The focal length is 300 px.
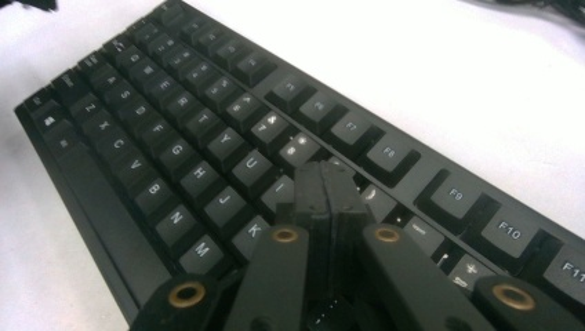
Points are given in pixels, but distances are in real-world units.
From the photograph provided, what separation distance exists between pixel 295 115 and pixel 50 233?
139mm

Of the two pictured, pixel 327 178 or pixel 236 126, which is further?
pixel 236 126

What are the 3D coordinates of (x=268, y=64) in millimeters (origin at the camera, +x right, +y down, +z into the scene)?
(-12, -53, 156)

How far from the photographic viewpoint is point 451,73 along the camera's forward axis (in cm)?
16.2

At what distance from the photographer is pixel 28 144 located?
0.615 feet

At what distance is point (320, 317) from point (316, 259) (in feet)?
0.072

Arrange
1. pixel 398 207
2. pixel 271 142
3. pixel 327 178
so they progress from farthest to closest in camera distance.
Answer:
pixel 271 142 > pixel 398 207 > pixel 327 178

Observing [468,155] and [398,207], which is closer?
[398,207]

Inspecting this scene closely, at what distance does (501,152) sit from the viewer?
0.442 ft

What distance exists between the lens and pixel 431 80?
162mm

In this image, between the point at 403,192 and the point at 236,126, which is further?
the point at 236,126

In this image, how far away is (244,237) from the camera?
0.112m

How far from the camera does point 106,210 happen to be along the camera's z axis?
0.433 feet

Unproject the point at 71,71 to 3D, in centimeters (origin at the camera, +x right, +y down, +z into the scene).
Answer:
(-13.8, -5.9, 18.6)

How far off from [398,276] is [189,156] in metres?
0.107

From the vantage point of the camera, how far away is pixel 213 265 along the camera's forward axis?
11.0cm

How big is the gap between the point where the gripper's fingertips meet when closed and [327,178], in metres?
0.026

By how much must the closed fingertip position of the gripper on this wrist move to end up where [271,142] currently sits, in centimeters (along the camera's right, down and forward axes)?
(-1.8, -1.6, 1.9)

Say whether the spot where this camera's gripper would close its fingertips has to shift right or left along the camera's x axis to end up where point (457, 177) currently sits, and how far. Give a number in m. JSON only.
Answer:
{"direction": "right", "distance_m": 0.051}

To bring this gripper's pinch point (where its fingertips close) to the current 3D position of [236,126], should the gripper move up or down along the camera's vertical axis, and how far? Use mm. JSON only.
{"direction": "up", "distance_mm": 25}

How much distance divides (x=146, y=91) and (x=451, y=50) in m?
0.174

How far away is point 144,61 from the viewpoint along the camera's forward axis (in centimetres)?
17.6

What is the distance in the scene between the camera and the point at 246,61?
0.158 metres

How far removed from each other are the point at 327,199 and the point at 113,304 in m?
0.113

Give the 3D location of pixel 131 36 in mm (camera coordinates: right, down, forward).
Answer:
(-105, -85, 195)

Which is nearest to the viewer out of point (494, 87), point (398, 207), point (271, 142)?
point (398, 207)

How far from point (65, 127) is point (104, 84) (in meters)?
0.032
